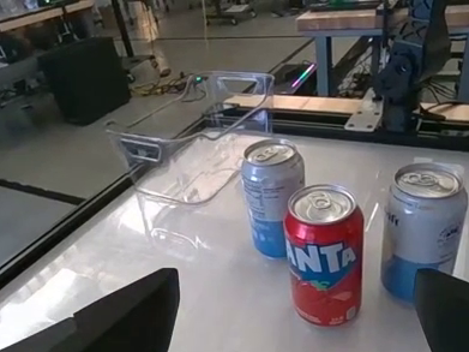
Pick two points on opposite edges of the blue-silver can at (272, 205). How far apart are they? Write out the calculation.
True span: about 12.9 cm
Edges: (272, 139), (272, 257)
Span in pixels = 257 - 139 = 118 px
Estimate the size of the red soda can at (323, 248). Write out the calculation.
True span: about 12.3 cm
Edges: (323, 185), (323, 324)
Span in pixels = 324 - 185 = 139 px
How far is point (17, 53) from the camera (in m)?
3.262
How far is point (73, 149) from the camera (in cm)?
300.6
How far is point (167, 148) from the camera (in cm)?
53.2
